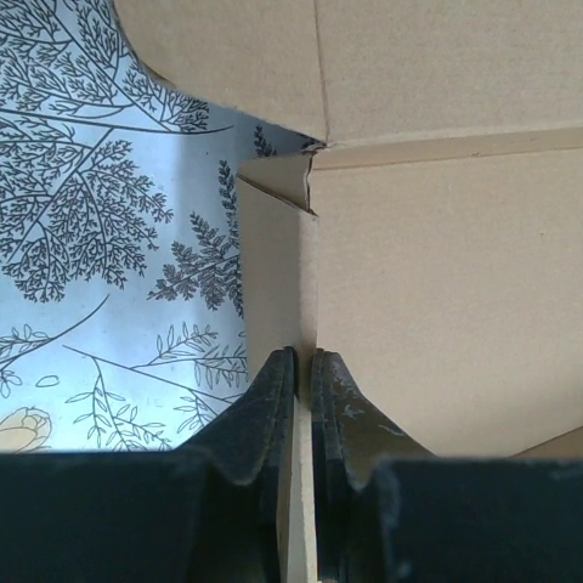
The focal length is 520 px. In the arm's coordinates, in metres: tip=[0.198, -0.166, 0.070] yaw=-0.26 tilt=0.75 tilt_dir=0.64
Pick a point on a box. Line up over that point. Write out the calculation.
Box: at (487, 245)
Going straight down, the gripper lands at: (255, 322)
Error right in the image ≈ 0.121 m
Error up in the image ≈ 0.013 m
Image right, in the arm's axes = (cos(yaw), sin(yaw)) = (cos(-0.26), sin(-0.26)) = (0.966, -0.257)
Image up, in the arm's axes = (-sin(yaw), cos(yaw)) = (0.257, 0.966)
Move = error right × image right + error up × image up = 0.121 × (0.966, -0.257) + 0.013 × (0.257, 0.966) = (0.120, -0.019) m
Target = tip + move = (0.198, -0.166) + (0.120, -0.019) = (0.318, -0.185) m
Distance to move = √(0.120² + (-0.019)²) = 0.121 m
Already lined up (within 0.02 m)? 0.121 ≥ 0.02, so no
